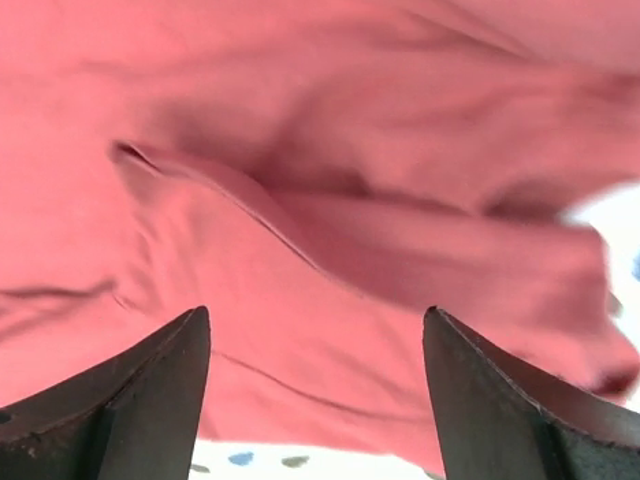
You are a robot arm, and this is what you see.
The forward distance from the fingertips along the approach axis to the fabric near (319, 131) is 9 centimeters.
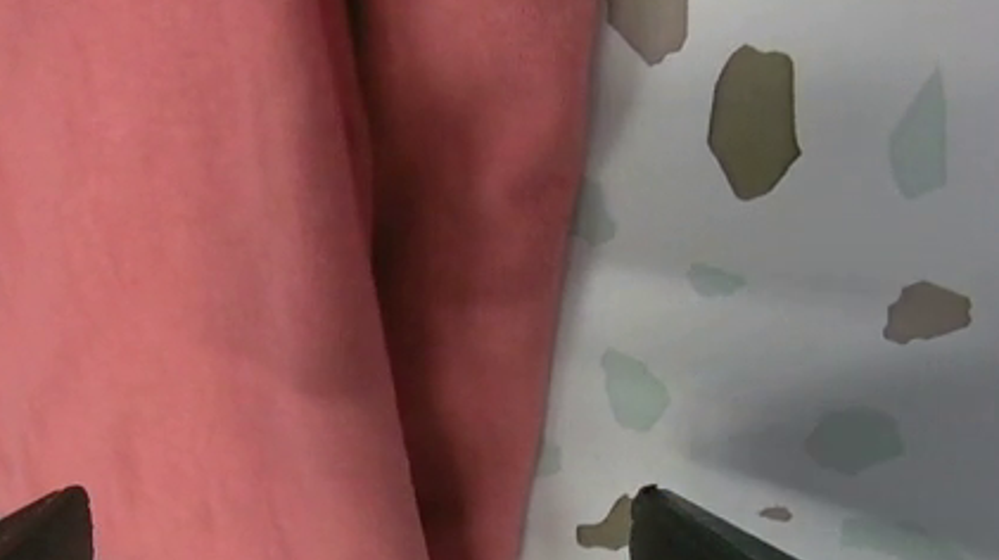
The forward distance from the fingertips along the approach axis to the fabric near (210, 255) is 4 centimeters.
